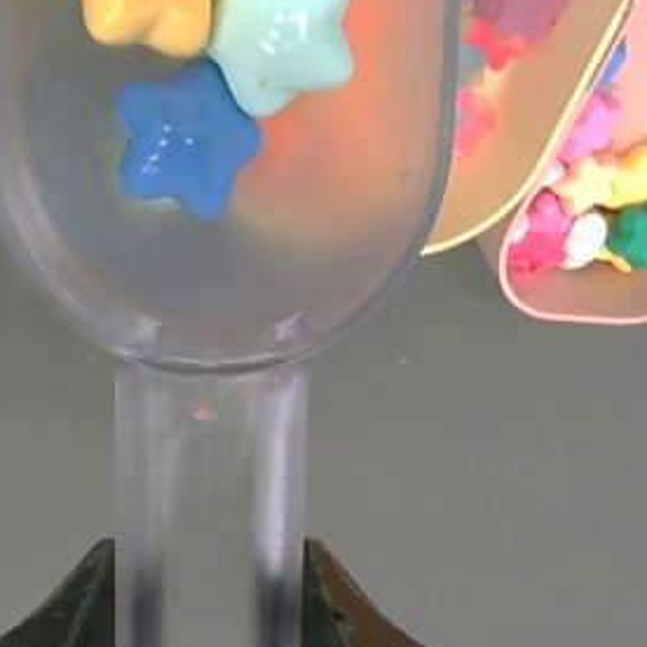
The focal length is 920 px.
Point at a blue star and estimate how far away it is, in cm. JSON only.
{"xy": [193, 139], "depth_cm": 10.3}
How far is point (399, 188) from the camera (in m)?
0.11
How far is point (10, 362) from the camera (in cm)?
34.3
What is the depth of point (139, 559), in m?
0.12
